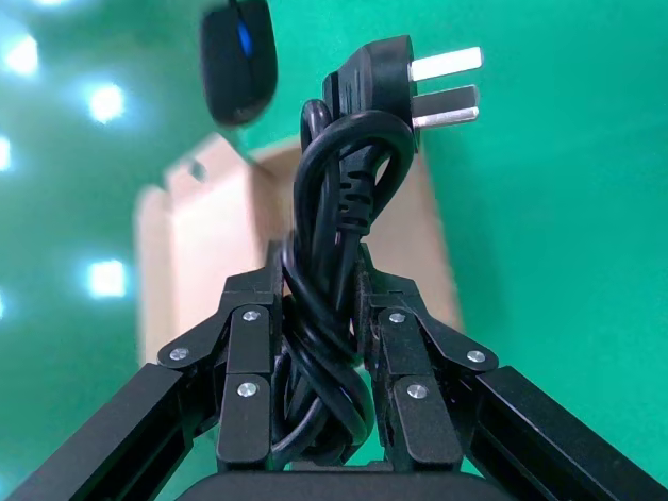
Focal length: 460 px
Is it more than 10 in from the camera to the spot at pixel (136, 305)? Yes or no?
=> yes
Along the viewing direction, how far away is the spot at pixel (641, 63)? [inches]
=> approximately 17.7 in
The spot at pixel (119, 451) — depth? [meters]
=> approximately 0.078 m
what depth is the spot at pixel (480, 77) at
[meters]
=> approximately 0.495 m
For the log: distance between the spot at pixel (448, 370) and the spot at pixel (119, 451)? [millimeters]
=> approximately 72 mm
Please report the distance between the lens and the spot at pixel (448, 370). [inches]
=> approximately 4.3 in
